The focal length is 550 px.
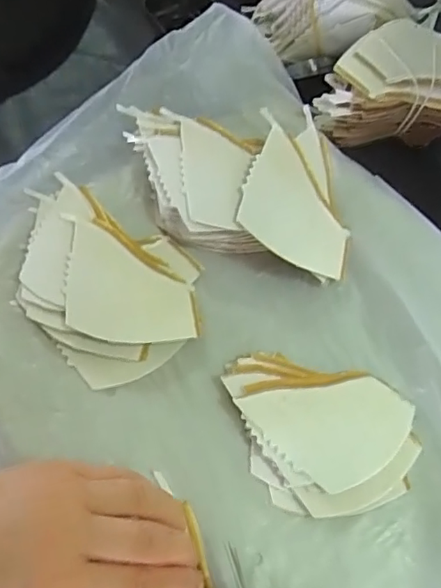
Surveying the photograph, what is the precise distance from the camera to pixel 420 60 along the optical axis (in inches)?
15.59

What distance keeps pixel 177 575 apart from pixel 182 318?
142 millimetres

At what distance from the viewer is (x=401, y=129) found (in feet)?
1.38

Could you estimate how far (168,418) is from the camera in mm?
315

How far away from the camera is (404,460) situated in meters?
0.29

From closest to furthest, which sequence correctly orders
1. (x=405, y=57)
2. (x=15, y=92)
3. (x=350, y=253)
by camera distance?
(x=350, y=253), (x=405, y=57), (x=15, y=92)

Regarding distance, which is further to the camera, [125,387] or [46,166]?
[46,166]

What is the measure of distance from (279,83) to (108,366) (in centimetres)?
24.7

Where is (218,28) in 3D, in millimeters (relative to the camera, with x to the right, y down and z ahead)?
(-1, -186, 408)

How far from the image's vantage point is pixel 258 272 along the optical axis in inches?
14.14

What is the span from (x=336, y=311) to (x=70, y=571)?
215 mm

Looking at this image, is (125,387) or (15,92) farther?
(15,92)

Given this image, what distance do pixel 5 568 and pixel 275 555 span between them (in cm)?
13.6

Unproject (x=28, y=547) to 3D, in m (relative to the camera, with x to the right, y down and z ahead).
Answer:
(-0.086, 0.113, 0.234)

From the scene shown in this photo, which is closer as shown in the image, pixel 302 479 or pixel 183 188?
pixel 302 479

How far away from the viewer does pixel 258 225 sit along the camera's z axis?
33.6 cm

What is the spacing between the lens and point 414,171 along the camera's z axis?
1.526 ft

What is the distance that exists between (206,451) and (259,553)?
0.205 ft

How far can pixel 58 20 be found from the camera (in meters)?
0.47

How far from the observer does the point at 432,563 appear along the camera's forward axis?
277mm

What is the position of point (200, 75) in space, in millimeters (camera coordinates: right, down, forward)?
(-14, -152, 402)

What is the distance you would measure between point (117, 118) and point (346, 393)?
0.24 m

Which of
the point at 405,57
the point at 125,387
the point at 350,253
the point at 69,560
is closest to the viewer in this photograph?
the point at 69,560
